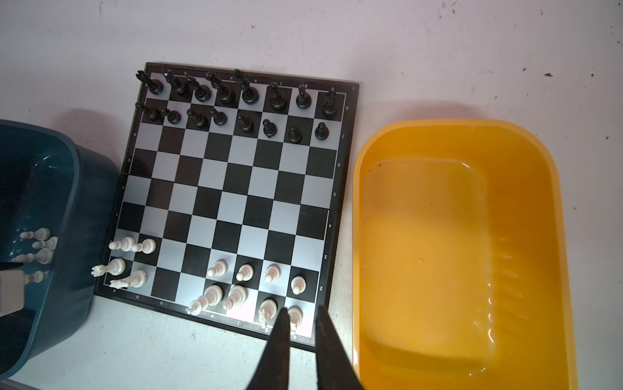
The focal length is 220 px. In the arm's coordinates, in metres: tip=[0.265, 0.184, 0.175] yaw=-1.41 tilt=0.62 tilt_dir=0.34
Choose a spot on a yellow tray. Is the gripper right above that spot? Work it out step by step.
Yellow tray: pixel (455, 236)
Going straight down, the gripper lands at: (314, 263)
Error right in the image ≈ 0.154 m
Error up in the image ≈ 0.027 m
Image right, in the arm's axes = (cos(yaw), sin(yaw)) = (cos(-1.41), sin(-1.41)) = (0.160, -0.987)
Image up, in the arm's axes = (-sin(yaw), cos(yaw)) = (0.987, 0.160)
Move = error right × image right + error up × image up = 0.154 × (0.160, -0.987) + 0.027 × (0.987, 0.160) = (0.051, -0.148) m
Goal = tip + move = (0.265, 0.184) + (0.051, -0.148) = (0.316, 0.036) m
Length of the move = √(0.051² + (-0.148)²) = 0.157 m
Lined up (within 0.02 m)? 0.157 ≥ 0.02, so no
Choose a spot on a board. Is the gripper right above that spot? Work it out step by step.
Board: pixel (232, 189)
Going straight down, the gripper lands at: (314, 263)
Error right in the image ≈ -0.096 m
Error up in the image ≈ 0.079 m
Image right, in the arm's axes = (cos(yaw), sin(yaw)) = (cos(-1.41), sin(-1.41)) = (0.160, -0.987)
Image up, in the arm's axes = (-sin(yaw), cos(yaw)) = (0.987, 0.160)
Move = error right × image right + error up × image up = -0.096 × (0.160, -0.987) + 0.079 × (0.987, 0.160) = (0.063, 0.107) m
Goal = tip + move = (0.265, 0.184) + (0.063, 0.107) = (0.328, 0.291) m
Length of the move = √(0.063² + 0.107²) = 0.124 m
Lined up (within 0.02 m)? 0.124 ≥ 0.02, so no
